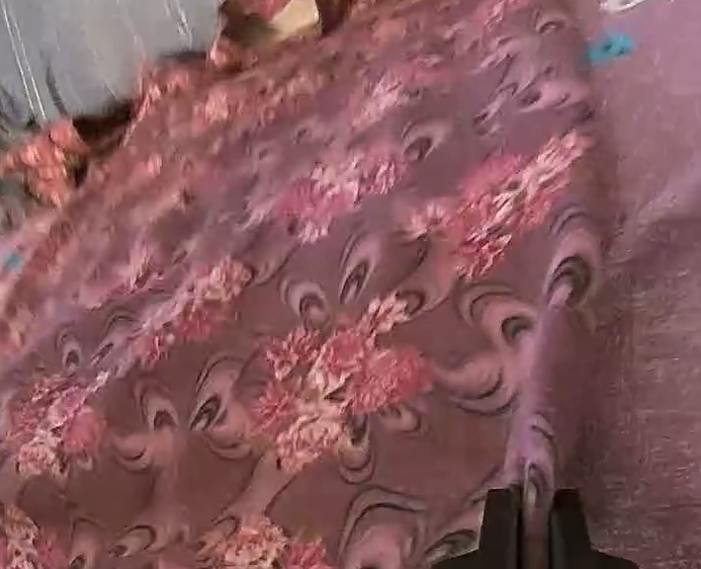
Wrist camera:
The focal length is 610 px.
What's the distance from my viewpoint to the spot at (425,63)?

Roughly 29.5 cm

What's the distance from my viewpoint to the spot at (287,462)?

Roughly 17.8 cm

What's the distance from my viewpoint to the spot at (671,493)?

Roughly 11.9 cm

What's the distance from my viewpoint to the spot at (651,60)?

Roughly 21.5 cm

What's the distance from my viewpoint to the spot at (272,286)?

Roughly 23.9 cm

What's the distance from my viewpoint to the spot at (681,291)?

Roughly 14.6 cm

